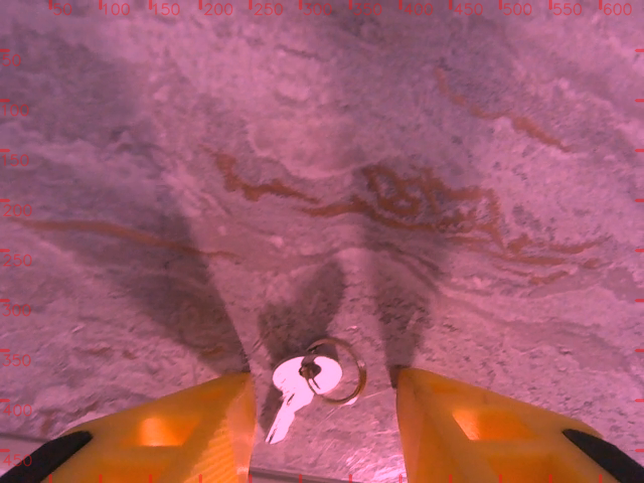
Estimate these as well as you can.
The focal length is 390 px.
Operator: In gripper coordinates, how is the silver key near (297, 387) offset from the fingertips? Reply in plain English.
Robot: Travel 0.7cm left, 0.1cm up and 0.0cm back.
